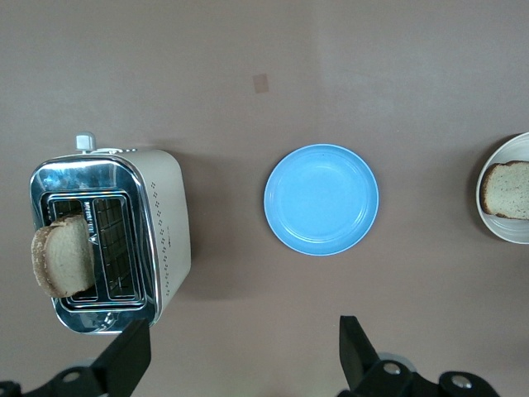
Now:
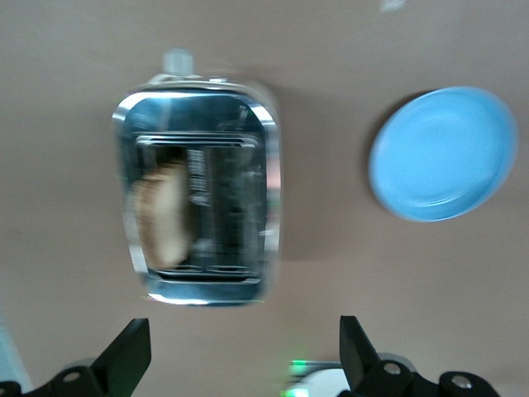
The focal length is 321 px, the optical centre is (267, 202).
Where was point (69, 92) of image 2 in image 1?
[22, 167]
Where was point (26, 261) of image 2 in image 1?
out of view
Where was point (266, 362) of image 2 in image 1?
out of view
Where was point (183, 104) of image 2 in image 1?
[74, 170]
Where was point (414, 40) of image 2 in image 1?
[283, 112]
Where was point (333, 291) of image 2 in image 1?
[256, 328]
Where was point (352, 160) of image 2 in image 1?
[252, 208]
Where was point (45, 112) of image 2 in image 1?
[4, 184]
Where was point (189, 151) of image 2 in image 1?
[84, 204]
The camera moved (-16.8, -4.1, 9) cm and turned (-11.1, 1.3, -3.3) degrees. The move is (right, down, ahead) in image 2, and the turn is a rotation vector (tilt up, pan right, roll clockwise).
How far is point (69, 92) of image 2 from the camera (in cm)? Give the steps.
Match in image 1: (22, 167)
Lens distortion: small
Corrected for the turn = (22, 167) rotated by (11.1, -1.3, 3.3) degrees = (3, 85)
Shift in x = 3 - 69 = -66 px
Pixels from centre = 3 - 267 = -264 px
Depth = (focal length · move right - pixels from centre · move ahead) / shift = (321 · (-16.8) - (-264) · 9) / (-66) = (-5392.8 - (-2376)) / (-66) = -3016.8 / (-66) = 45.7 cm
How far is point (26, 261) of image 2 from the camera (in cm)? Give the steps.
Match in image 1: out of view, so can't triangulate
Estimated depth ≈ 56.7 cm
